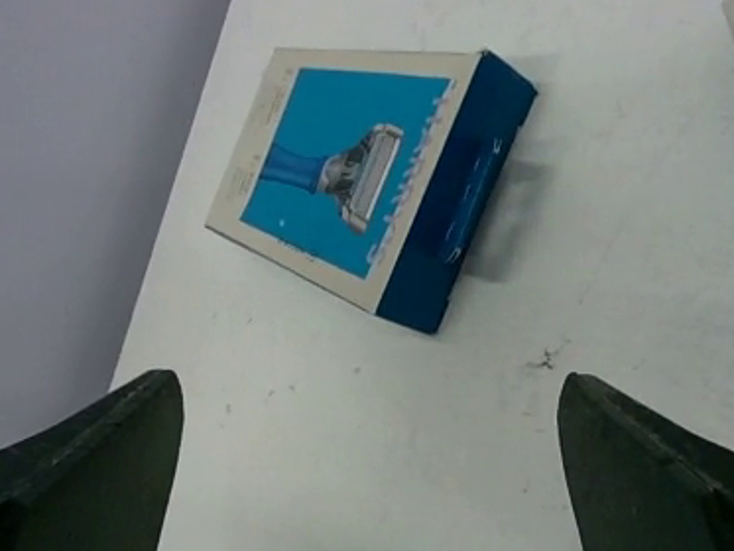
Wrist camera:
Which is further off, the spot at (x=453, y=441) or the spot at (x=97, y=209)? the spot at (x=97, y=209)
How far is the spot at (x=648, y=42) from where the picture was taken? 28 cm
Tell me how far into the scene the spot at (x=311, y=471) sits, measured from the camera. 36 cm
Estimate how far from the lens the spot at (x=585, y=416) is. 13 cm
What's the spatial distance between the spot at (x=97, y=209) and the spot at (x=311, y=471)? 35 cm
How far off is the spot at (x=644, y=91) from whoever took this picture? 28 cm
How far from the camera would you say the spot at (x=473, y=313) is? 31 cm
